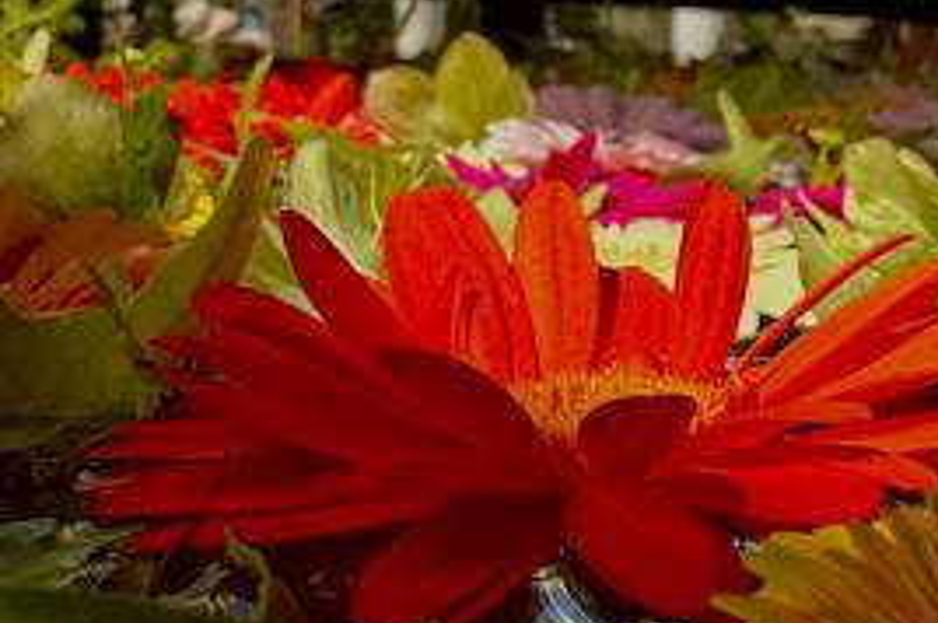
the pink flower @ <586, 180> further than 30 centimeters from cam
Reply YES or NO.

YES

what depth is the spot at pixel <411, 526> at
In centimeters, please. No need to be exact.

35 centimeters

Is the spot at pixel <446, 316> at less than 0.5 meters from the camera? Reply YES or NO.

YES

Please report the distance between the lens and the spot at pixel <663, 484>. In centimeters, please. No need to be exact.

35 centimeters

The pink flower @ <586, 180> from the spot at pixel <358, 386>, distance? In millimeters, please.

82 millimeters

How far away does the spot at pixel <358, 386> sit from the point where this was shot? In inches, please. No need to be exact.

14 inches

